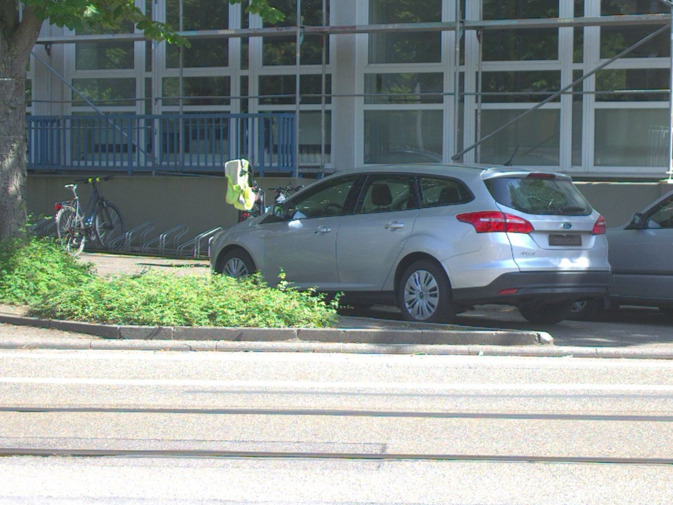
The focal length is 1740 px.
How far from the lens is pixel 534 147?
25575 mm

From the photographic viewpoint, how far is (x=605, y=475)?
27.4ft

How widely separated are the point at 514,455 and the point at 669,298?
25.7ft

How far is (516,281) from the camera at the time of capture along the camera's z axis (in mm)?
14744

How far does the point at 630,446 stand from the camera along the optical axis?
30.0 feet

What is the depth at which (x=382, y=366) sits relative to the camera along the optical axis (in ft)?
43.9

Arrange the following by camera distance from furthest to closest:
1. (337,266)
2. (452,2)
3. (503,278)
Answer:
(452,2)
(337,266)
(503,278)

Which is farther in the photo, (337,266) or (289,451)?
(337,266)

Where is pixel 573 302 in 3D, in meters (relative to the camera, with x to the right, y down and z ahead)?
(2.06, 0.43, 15.04)

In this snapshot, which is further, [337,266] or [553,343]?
[337,266]

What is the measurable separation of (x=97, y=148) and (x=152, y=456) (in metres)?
20.6

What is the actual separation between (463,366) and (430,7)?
14.6 meters

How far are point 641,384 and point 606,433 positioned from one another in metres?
2.81

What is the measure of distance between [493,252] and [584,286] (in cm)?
89

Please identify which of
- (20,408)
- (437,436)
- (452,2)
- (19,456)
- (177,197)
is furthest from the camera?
(452,2)

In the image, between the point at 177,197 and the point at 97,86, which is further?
the point at 97,86

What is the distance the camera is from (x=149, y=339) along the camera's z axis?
14022mm

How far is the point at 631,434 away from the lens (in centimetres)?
949

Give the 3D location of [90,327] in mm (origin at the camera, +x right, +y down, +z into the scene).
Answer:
(-2057, 628, 14592)

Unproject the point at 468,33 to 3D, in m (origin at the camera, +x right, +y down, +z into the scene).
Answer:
(1.85, -3.06, 24.34)

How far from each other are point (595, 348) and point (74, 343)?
4318 mm

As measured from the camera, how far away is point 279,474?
8.33 m

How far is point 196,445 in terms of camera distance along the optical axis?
29.9 feet
